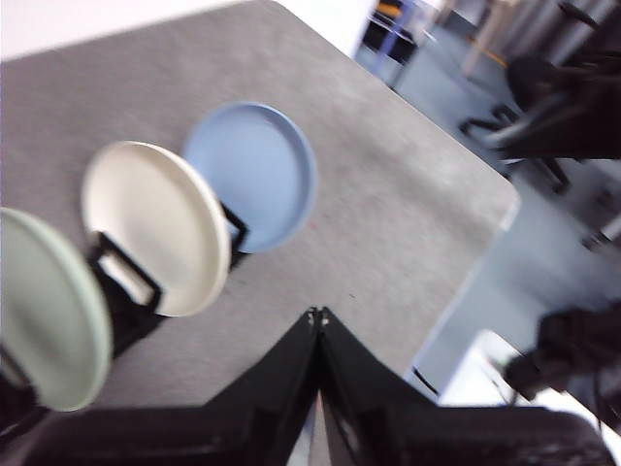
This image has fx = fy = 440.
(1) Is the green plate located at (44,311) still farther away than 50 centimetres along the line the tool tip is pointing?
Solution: no
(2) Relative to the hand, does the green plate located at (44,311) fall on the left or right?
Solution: Left, as far as I can tell.
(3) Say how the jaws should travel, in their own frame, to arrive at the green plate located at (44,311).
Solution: It's 24.8 centimetres left, 13.5 centimetres down and 23.7 centimetres forward.
